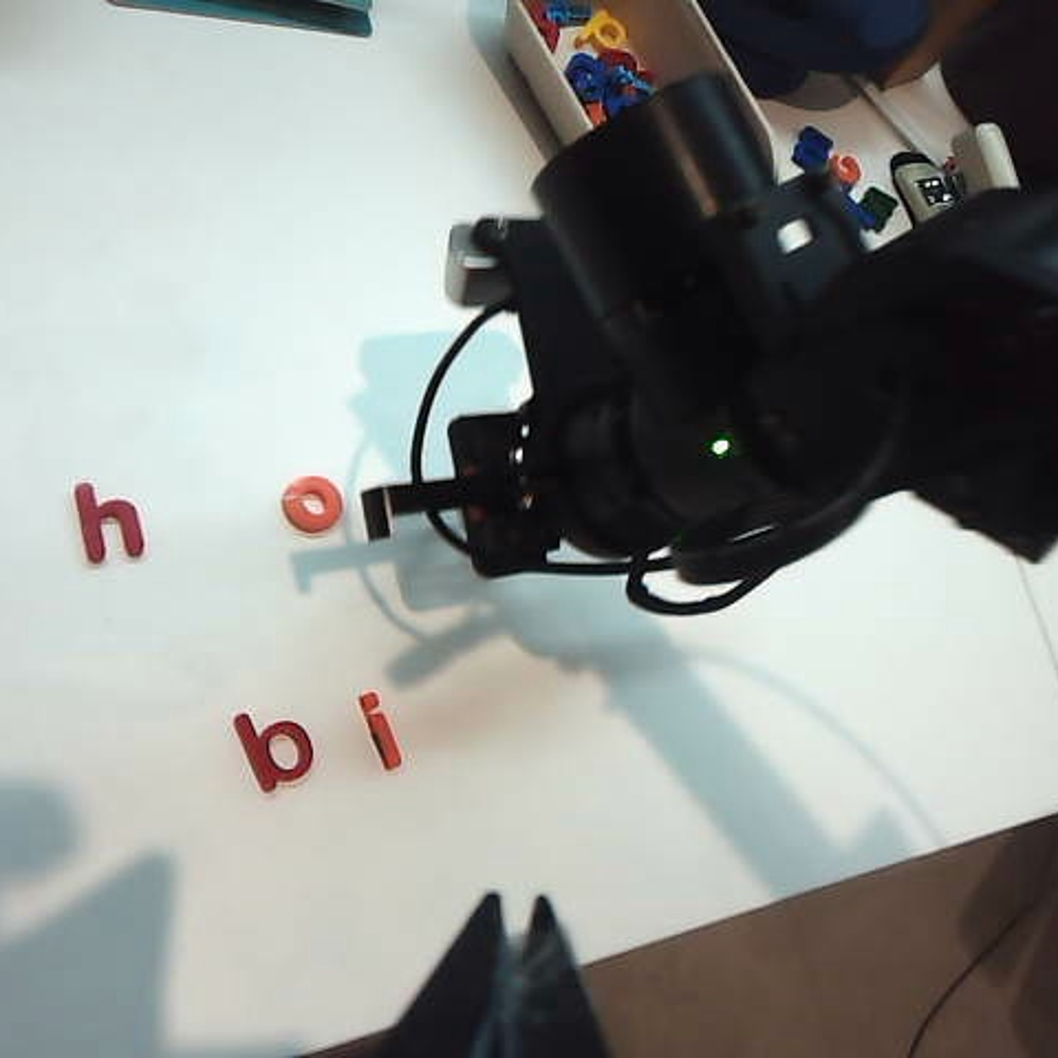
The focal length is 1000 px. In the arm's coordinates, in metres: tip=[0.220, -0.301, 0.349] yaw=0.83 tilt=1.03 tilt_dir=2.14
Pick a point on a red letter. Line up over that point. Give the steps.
Red letter: at (272, 772)
Where the gripper would land: (205, 1005)
Error right in the picture ≈ 0.007 m
Error up in the picture ≈ 0.081 m
Picture right, in the arm's axes = (cos(yaw), sin(yaw)) = (cos(0.83), sin(0.83)) = (0.675, 0.738)
Picture up, in the arm's axes = (-sin(yaw), cos(yaw)) = (-0.738, 0.675)
Move = error right × picture right + error up × picture up = 0.007 × (0.675, 0.738) + 0.081 × (-0.738, 0.675) = (-0.055, 0.060) m
Target = tip + move = (0.220, -0.301) + (-0.055, 0.060) = (0.165, -0.241) m
Distance to move = √((-0.055)² + 0.060²) = 0.081 m
Lined up before moving (within 0.02 m)? 0.081 ≥ 0.02, so no
